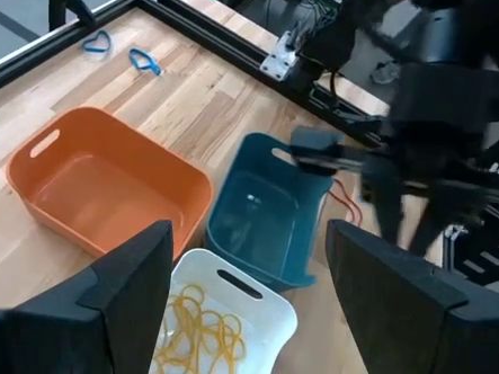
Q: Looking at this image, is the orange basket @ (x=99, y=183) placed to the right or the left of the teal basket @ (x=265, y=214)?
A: left
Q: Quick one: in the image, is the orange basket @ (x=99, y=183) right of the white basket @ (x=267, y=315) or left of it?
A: left
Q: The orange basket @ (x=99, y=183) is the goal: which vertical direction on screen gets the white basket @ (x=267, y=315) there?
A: up
